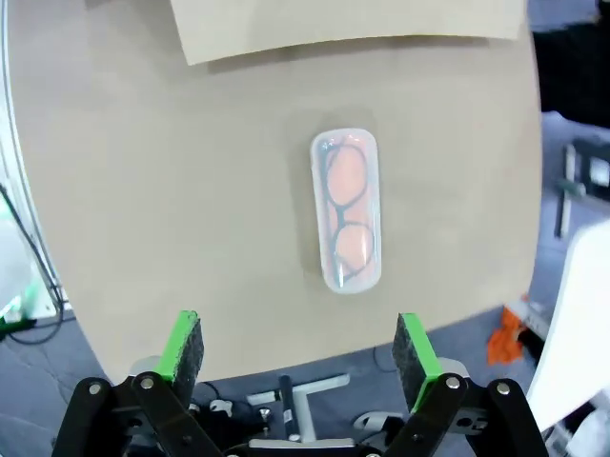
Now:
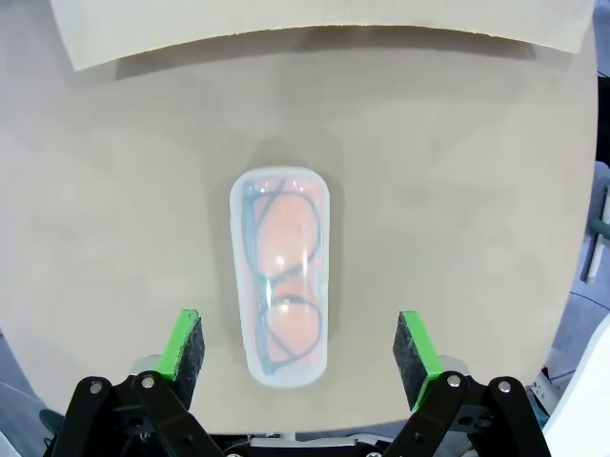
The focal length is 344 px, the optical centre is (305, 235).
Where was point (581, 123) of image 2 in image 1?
[527, 86]
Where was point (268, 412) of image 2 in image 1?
[336, 330]
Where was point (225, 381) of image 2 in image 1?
[304, 304]
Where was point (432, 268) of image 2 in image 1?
[443, 192]
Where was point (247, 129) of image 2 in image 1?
[318, 105]
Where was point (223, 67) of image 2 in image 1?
[299, 64]
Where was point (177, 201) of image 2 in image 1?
[271, 157]
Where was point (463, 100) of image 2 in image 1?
[448, 78]
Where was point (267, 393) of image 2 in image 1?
[336, 311]
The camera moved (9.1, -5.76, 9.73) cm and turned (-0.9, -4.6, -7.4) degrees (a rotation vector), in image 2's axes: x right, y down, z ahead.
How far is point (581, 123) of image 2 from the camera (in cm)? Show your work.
Match in image 1: (527, 86)
Lens distortion: too large to triangulate
Estimated depth ≈ 21.2 cm
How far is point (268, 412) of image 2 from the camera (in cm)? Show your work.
Match in image 1: (336, 330)
Lens distortion: too large to triangulate
Estimated depth ≈ 30.0 cm
